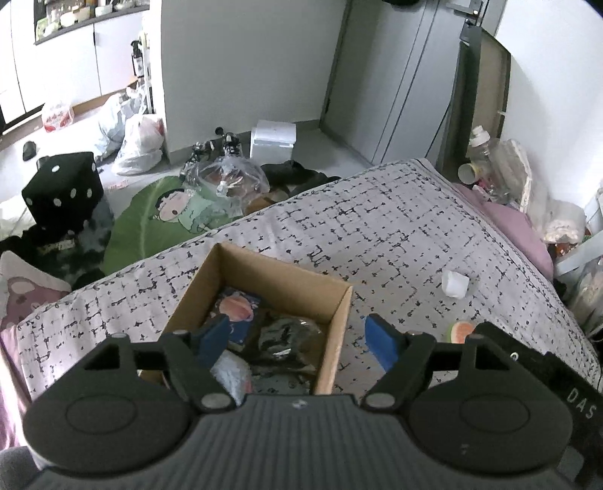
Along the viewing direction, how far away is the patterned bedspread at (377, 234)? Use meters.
Around 0.452 meters.

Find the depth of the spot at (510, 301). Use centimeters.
Depth: 39.9 centimeters.

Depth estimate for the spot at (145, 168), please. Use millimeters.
The depth is 1111 millimeters.

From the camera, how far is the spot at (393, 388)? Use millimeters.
It's roughly 64 millimeters from the lens.

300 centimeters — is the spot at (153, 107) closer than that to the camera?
yes

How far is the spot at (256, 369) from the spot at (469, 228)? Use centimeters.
Straight line: 47.1 centimeters.

